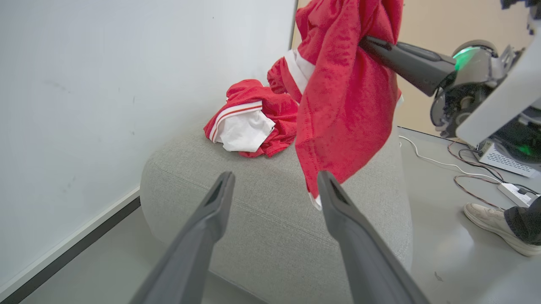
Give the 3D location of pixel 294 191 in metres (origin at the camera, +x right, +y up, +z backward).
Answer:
(0.042, -0.053, -0.360)

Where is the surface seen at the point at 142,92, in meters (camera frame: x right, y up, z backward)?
(-0.370, 0.199, -0.586)

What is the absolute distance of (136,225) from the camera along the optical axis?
64.9cm

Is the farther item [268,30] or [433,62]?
[268,30]

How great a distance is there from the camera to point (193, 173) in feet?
1.275

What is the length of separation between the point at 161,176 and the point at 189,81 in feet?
1.553

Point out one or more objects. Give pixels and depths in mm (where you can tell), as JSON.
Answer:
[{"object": "tan wall panel", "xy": [439, 25], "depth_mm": 1100}, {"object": "white power strip", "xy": [514, 190]}]

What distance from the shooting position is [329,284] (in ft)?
1.042

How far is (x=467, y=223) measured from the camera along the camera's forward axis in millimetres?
794

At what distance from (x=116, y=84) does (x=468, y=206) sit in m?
1.316

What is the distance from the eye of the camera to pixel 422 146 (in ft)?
4.294

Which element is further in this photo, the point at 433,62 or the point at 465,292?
the point at 465,292

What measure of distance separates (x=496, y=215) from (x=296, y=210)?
93.2 cm

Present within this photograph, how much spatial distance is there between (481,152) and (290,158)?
4.761 ft

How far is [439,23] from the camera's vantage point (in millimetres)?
1095

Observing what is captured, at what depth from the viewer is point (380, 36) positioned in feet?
0.587

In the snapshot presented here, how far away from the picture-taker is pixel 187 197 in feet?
1.245

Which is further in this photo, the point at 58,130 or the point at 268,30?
the point at 268,30
